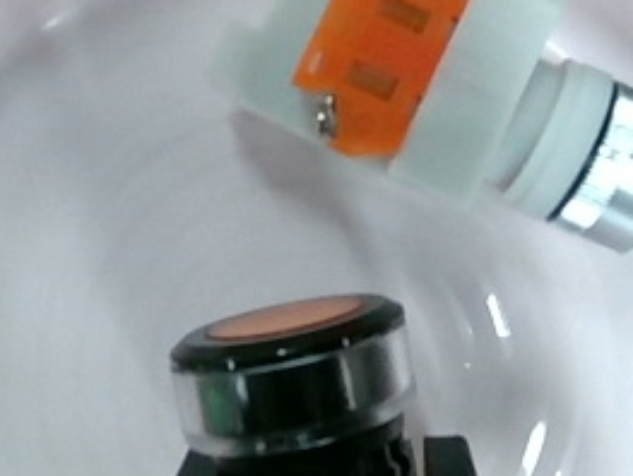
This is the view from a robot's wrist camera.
Is it more than 94 mm from the camera to the point at x=232, y=78?
Yep.
The point at x=330, y=121 is how far from the point at x=232, y=78? A rough figure will do. Tell me briefly.
Just about 21 mm.
Report the depth value at the point at x=593, y=349. A rough figure will do. Answer in a sentence.
The depth is 171 mm.
The point at x=87, y=337 is how far from the camera? A rough figure will do. Tell me briefly.
177 mm from the camera.
If you measured from the camera, would the point at x=263, y=212 or the point at x=330, y=121 be closer? Tell me briefly.
The point at x=330, y=121, it seems.
